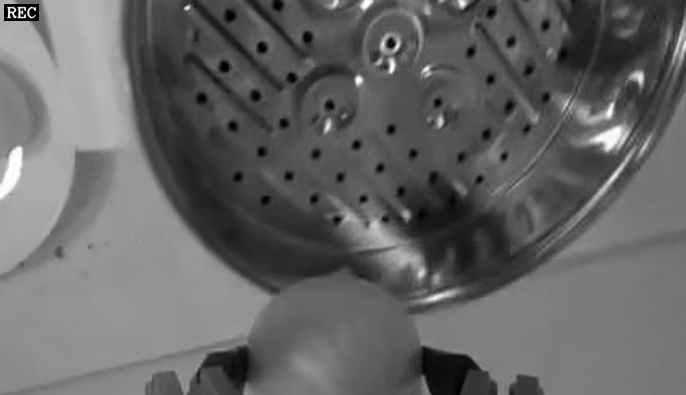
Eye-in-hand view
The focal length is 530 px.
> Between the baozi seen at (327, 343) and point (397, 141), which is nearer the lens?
The baozi seen at (327, 343)
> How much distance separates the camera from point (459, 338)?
22.9 inches
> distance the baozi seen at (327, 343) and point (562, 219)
7.2 inches
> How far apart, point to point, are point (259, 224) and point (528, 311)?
16.2 inches
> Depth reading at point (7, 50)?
15.0 inches
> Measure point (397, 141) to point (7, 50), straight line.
11.7 inches
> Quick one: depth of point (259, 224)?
13.3 inches
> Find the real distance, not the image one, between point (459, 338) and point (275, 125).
14.7 inches
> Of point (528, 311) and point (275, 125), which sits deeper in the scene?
Point (528, 311)
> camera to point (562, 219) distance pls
12.8 inches
